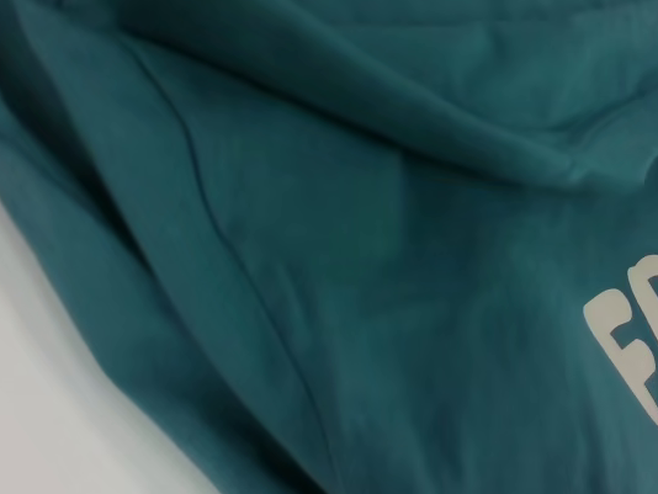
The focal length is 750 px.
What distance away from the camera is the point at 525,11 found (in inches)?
12.17

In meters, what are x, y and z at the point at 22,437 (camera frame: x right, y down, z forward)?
(-0.068, 0.043, 0.168)

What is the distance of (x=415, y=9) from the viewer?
27.9cm

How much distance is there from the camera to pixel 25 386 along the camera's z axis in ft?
0.565

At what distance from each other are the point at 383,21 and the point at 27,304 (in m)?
0.158

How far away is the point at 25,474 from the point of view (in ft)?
0.544

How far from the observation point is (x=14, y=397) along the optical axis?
0.559 feet

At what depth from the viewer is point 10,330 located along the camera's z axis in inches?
6.88

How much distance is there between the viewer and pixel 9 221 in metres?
0.183

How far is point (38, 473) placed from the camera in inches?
6.58

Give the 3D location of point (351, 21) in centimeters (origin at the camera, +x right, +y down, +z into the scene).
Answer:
(0.8, -7.8, 26.0)

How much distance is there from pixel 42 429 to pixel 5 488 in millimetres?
14

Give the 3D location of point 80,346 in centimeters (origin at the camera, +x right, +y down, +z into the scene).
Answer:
(-6.0, 2.4, 18.2)

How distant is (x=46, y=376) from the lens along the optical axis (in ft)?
0.575
